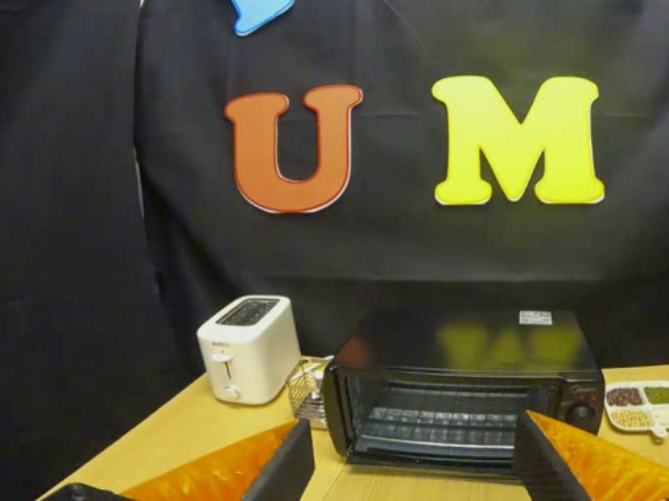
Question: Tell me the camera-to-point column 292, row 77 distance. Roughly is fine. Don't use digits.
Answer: Eighty-four centimetres

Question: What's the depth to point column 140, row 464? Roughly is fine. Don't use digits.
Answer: Forty-nine centimetres

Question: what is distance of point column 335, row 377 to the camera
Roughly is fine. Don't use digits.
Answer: Forty-seven centimetres

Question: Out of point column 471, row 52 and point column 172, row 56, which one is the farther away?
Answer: Point column 172, row 56

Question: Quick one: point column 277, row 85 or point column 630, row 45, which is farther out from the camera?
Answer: Point column 277, row 85

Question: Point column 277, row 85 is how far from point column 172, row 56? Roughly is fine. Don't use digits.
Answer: Twenty-nine centimetres

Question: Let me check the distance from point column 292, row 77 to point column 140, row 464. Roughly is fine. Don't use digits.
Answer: Eighty-six centimetres

